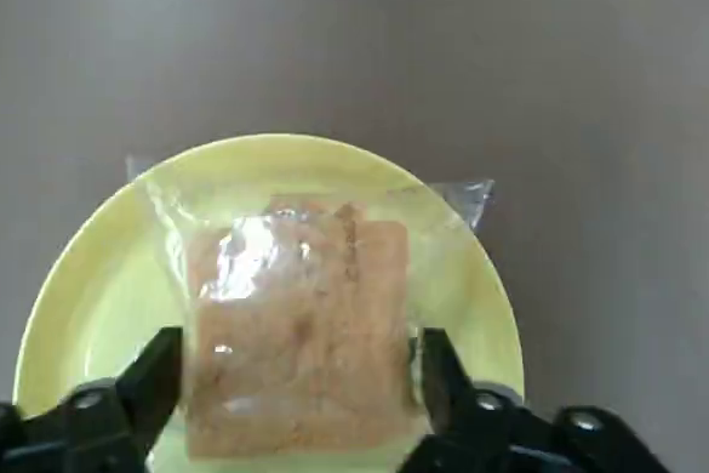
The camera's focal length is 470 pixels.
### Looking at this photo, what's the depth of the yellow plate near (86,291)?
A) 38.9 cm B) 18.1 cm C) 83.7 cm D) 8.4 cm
B

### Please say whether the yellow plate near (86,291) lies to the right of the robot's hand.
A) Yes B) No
B

